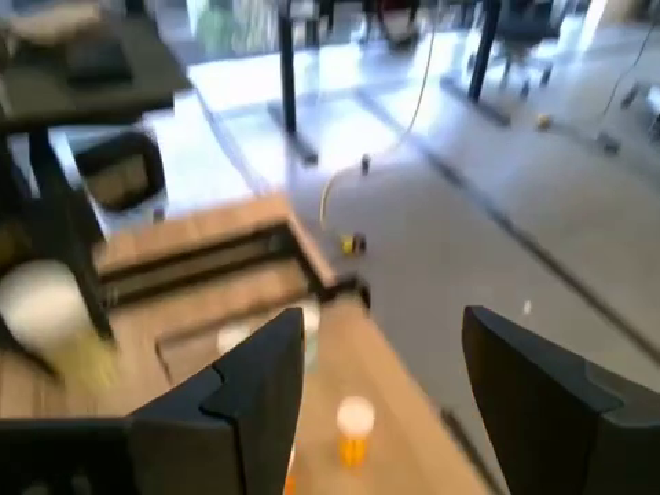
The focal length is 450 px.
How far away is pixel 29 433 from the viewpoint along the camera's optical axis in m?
0.036

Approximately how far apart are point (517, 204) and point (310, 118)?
1452 millimetres

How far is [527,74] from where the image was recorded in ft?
11.586

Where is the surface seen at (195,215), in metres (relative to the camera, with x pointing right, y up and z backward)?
(-0.239, 0.058, -0.805)

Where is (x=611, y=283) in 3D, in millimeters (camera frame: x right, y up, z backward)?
(1209, -157, -1856)

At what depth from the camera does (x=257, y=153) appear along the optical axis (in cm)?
263.5

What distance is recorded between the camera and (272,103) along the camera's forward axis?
3.122 m

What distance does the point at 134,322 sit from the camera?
634 mm

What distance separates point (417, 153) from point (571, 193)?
2.901 feet

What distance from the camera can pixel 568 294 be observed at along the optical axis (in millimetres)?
1812

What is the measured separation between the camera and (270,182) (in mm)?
2419

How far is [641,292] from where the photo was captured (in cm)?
182.3

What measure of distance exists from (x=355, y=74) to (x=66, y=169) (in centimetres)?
354.5

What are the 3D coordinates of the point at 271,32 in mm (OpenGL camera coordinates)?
(-478, 1769, -3666)

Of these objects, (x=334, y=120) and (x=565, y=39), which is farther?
(x=565, y=39)

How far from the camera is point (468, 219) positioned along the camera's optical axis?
86.21 inches

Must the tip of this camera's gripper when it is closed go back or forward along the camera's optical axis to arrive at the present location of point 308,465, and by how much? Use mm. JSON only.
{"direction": "forward", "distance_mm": 240}

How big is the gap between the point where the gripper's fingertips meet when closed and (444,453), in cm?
30.5

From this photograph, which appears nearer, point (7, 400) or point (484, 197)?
point (7, 400)

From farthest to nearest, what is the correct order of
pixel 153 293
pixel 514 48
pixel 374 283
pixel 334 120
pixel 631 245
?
pixel 514 48, pixel 334 120, pixel 631 245, pixel 374 283, pixel 153 293

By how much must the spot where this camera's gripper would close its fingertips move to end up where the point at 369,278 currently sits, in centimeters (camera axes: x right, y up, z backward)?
(15.3, -11.3, -177.5)

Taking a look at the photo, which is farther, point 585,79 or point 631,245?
point 585,79

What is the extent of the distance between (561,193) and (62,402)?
2450 millimetres

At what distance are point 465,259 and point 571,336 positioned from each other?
532 mm

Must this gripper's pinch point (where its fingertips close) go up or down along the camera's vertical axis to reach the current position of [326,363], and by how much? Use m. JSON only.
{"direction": "down", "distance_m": 0.091}

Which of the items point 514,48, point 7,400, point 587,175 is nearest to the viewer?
point 7,400

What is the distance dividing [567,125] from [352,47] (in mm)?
2001
